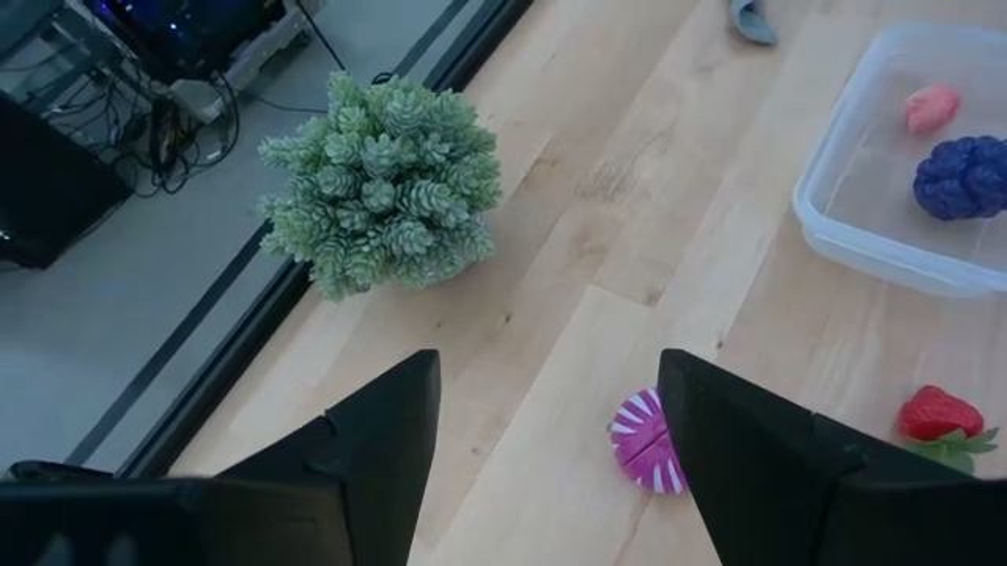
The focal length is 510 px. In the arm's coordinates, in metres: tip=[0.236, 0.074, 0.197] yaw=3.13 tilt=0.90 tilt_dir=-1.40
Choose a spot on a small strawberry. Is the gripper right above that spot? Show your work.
Small strawberry: pixel (938, 418)
Going straight down, the gripper lands at: (609, 504)
Error right in the image ≈ 0.160 m
Error up in the image ≈ 0.030 m
Image right, in the arm's axes = (cos(yaw), sin(yaw)) = (cos(3.13), sin(3.13)) = (-1.000, 0.012)
Image up, in the arm's axes = (-sin(yaw), cos(yaw)) = (-0.012, -1.000)
Move = error right × image right + error up × image up = 0.160 × (-1.000, 0.012) + 0.030 × (-0.012, -1.000) = (-0.160, -0.028) m
Goal = tip + move = (0.236, 0.074) + (-0.160, -0.028) = (0.076, 0.046) m
Distance to move = √((-0.160)² + (-0.028)²) = 0.162 m
Lined up (within 0.02 m)? 0.162 ≥ 0.02, so no
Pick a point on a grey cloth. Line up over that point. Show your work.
Grey cloth: pixel (752, 29)
Going straight down, the gripper lands at: (609, 504)
Error right in the image ≈ 0.151 m
Error up in the image ≈ 0.351 m
Image right, in the arm's axes = (cos(yaw), sin(yaw)) = (cos(3.13), sin(3.13)) = (-1.000, 0.012)
Image up, in the arm's axes = (-sin(yaw), cos(yaw)) = (-0.012, -1.000)
Move = error right × image right + error up × image up = 0.151 × (-1.000, 0.012) + 0.351 × (-0.012, -1.000) = (-0.155, -0.349) m
Goal = tip + move = (0.236, 0.074) + (-0.155, -0.349) = (0.081, -0.275) m
Distance to move = √((-0.155)² + (-0.349)²) = 0.382 m
Already lined up (within 0.02 m)? 0.382 ≥ 0.02, so no
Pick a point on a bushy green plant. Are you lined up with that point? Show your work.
Bushy green plant: pixel (386, 198)
Going straight down, the gripper lands at: (609, 504)
Error right in the image ≈ -0.098 m
Error up in the image ≈ 0.140 m
Image right, in the arm's axes = (cos(yaw), sin(yaw)) = (cos(3.13), sin(3.13)) = (-1.000, 0.012)
Image up, in the arm's axes = (-sin(yaw), cos(yaw)) = (-0.012, -1.000)
Move = error right × image right + error up × image up = -0.098 × (-1.000, 0.012) + 0.140 × (-0.012, -1.000) = (0.096, -0.141) m
Goal = tip + move = (0.236, 0.074) + (0.096, -0.141) = (0.332, -0.067) m
Distance to move = √(0.096² + (-0.141)²) = 0.171 m
Lined up (within 0.02 m)? 0.171 ≥ 0.02, so no
